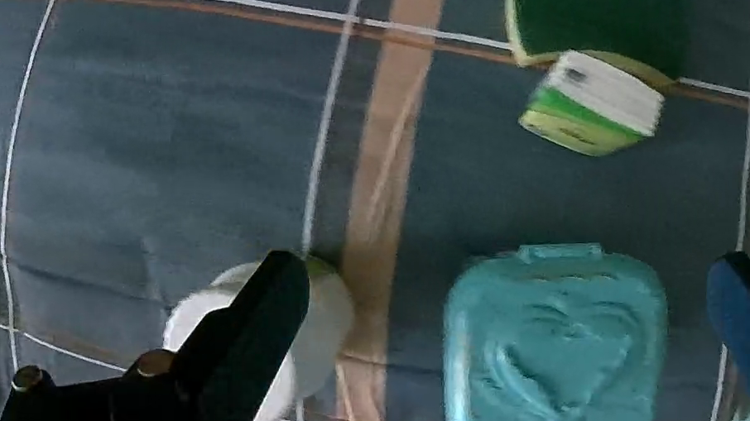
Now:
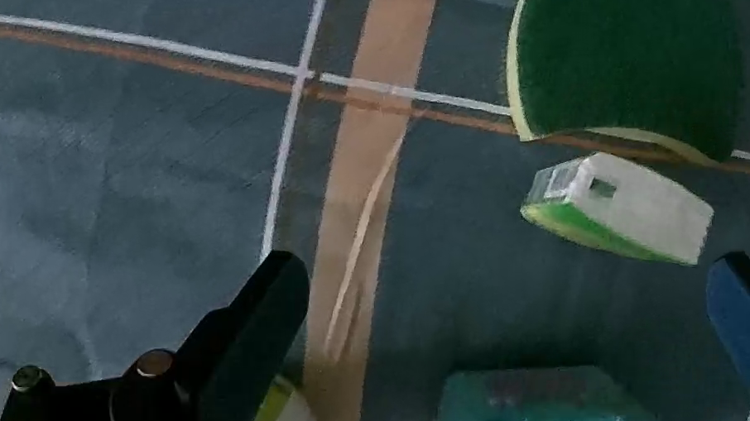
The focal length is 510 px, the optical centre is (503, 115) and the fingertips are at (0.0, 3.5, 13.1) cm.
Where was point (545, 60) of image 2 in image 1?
[535, 6]
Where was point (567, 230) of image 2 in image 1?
[555, 128]
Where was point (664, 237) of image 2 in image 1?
[625, 114]
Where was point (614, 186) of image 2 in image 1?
[585, 75]
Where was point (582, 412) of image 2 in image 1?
[569, 248]
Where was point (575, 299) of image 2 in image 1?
[567, 193]
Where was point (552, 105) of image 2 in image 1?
[541, 37]
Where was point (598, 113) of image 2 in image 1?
[577, 42]
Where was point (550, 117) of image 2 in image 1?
[540, 45]
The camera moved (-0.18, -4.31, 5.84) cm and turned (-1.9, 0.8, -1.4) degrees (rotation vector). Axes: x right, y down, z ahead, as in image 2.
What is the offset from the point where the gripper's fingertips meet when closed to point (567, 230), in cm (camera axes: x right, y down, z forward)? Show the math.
Same point in image 1: (555, 128)
Lens distortion: small
Corrected for the turn = (555, 128) rotated by (1.9, -0.8, 1.4) degrees = (548, 112)
Disparity in y = 112 - 230 = -118 px
Pixels from centre = 112 - 115 = -3 px
Depth = (focal length * move down - pixels from centre * move ahead) / disparity = (510 * (-4.31) - (-3) * 5.84) / (-118) = (-2198.1 - (-17.52)) / (-118) = -2180.58 / (-118) = 18.5 cm
Right of the camera: about 2.4 cm
Down from the camera: about 4.3 cm
Offset = (right, down, depth) - fingertips = (2.4, 4.3, 18.5) - (0.0, 3.5, 13.1) = (2.4, 0.8, 5.4) cm
Between the fingers? no
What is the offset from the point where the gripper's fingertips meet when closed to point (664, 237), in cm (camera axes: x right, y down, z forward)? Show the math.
Same point in image 1: (625, 114)
Lens distortion: small
Corrected for the turn = (625, 114) rotated by (1.9, -0.8, 1.4) degrees = (618, 100)
Disparity in y = 100 - 237 = -137 px
Pixels from centre = 100 - 115 = -15 px
Depth = (focal length * move down - pixels from centre * move ahead) / disparity = (510 * (-4.31) - (-15) * 5.84) / (-137) = (-2198.1 - (-87.6)) / (-137) = -2110.5 / (-137) = 15.4 cm
Right of the camera: about 5.1 cm
Down from the camera: about 3.9 cm
Offset = (right, down, depth) - fingertips = (5.1, 3.9, 15.4) - (0.0, 3.5, 13.1) = (5.1, 0.4, 2.3) cm
Between the fingers? no
